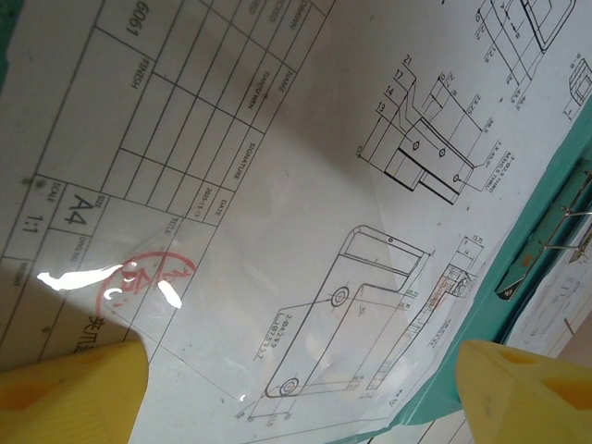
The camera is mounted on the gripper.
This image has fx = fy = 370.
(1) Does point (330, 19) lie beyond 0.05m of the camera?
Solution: Yes.
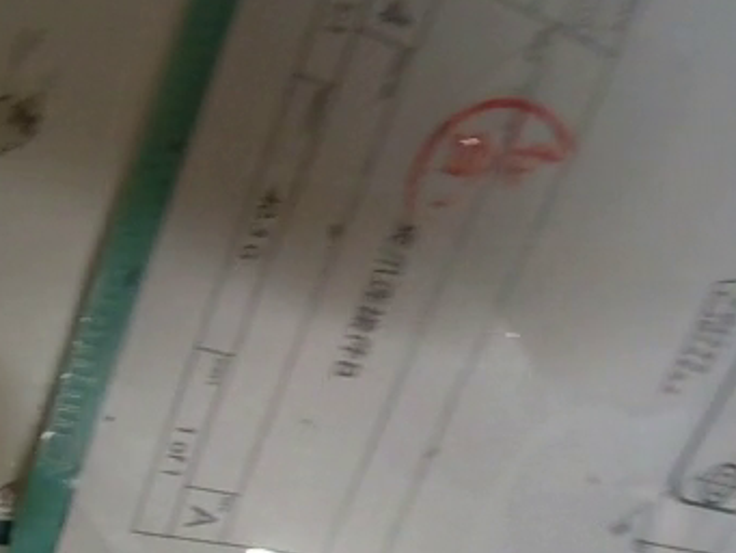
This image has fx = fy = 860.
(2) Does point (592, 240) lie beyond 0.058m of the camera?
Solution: Yes.
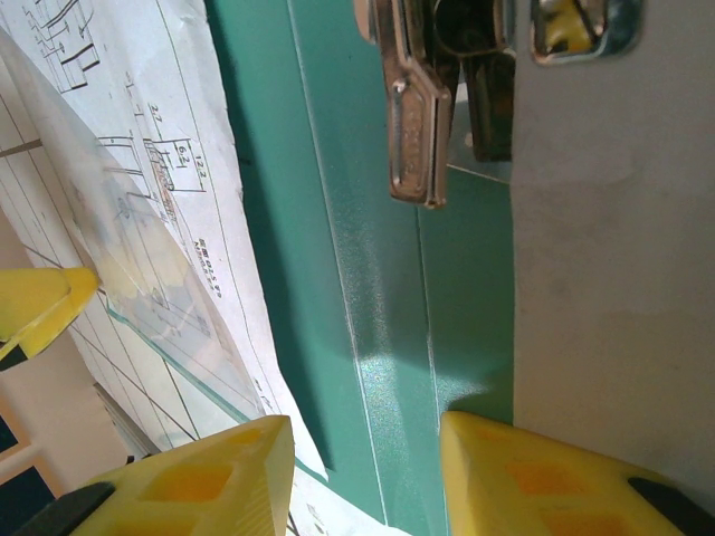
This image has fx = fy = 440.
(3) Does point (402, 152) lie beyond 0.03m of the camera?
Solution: Yes.
